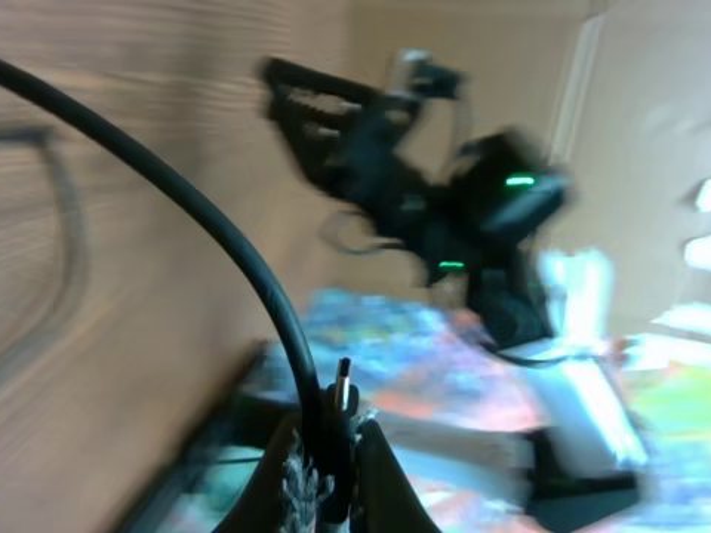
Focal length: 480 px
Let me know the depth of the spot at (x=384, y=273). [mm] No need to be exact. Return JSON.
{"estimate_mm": 1125}
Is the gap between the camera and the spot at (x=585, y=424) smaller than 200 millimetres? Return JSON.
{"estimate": false}
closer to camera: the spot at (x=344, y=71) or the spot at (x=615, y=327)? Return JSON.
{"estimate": "spot at (x=344, y=71)"}
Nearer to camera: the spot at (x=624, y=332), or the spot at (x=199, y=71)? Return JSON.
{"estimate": "spot at (x=199, y=71)"}
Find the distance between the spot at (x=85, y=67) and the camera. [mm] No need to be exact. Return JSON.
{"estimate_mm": 297}
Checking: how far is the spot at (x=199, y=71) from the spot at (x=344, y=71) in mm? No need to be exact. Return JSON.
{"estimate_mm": 570}
